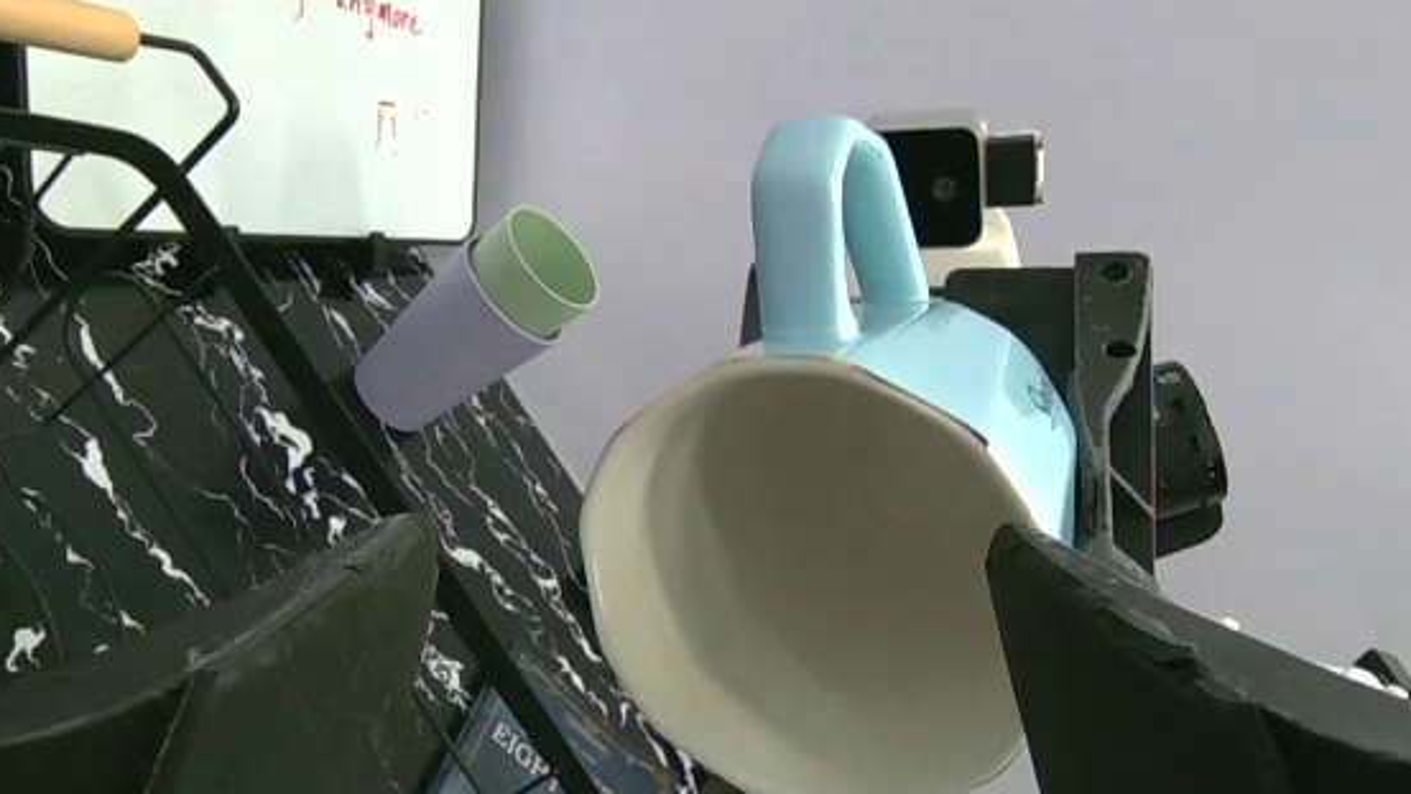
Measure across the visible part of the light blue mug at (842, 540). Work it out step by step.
True span ≈ 10.4 cm
Endpoints: (721, 775), (964, 306)
Span in the image = √((964 - 721)² + (775 - 306)²) = 528 px
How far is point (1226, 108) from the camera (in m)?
0.720
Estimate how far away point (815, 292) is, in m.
0.157
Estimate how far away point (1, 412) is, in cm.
45.0
